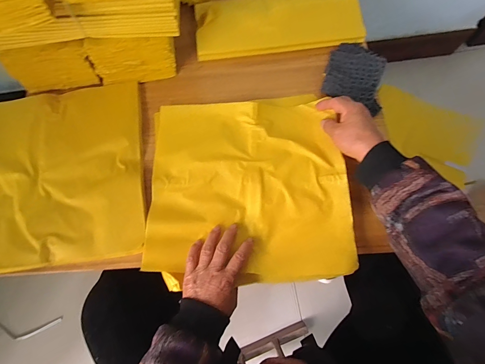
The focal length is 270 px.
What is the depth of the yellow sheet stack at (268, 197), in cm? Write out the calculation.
Edges: (146, 221), (353, 221)
Physical span ~ 33.8 cm
Apparent span = 353 - 146 = 207 px
Depth = focal length * physical span / apparent span = 270 * 33.8 / 207 = 44.1 cm
